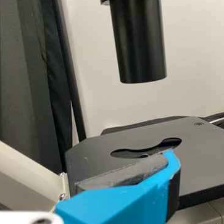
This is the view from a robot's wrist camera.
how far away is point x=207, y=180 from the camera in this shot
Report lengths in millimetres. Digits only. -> 218
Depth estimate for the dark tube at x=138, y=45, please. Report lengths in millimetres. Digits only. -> 241
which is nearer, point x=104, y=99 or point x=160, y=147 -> point x=160, y=147
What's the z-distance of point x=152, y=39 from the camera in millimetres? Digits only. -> 241
